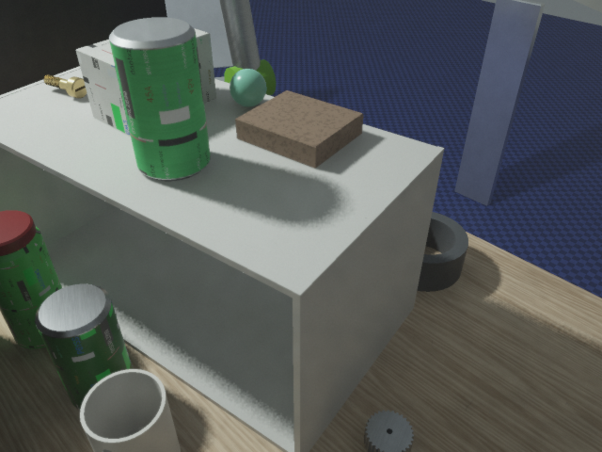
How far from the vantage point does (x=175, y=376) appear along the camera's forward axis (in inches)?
21.99

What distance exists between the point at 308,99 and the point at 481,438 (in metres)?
0.37

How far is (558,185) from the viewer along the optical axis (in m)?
2.47

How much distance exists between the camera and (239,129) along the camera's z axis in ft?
1.67

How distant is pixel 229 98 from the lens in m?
0.59

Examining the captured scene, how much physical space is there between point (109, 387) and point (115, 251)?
286mm

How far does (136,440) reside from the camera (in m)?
0.41

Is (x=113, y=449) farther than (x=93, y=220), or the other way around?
(x=93, y=220)

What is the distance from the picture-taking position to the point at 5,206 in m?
0.65

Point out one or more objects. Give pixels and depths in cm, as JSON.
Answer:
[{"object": "jar", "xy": [15, 270], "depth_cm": 51.6}, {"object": "ball", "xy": [247, 88], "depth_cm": 55.0}, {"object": "can", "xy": [82, 337], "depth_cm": 45.8}, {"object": "box", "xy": [299, 127], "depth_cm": 49.1}]

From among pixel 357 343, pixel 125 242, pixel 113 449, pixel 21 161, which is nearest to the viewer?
pixel 113 449

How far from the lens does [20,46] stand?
0.90m

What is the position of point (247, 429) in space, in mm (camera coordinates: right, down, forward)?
(-52, 199, 513)

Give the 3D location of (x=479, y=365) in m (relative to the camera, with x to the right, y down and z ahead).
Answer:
(0.193, 0.152, 0.574)

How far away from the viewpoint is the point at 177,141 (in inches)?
17.13

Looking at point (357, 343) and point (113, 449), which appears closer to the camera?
point (113, 449)

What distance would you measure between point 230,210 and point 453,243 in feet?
1.18

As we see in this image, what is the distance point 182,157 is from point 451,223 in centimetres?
39.3
